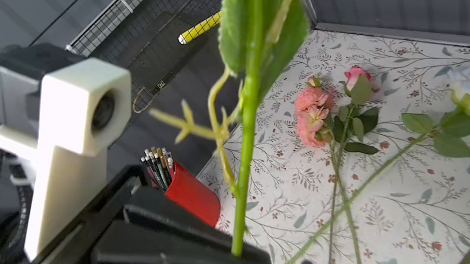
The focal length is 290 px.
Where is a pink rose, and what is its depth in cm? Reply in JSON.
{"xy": [313, 96], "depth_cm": 58.8}
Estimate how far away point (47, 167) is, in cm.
11.7
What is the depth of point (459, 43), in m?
0.546
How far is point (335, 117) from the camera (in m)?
0.570
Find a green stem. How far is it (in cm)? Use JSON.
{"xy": [310, 241], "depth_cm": 47.6}
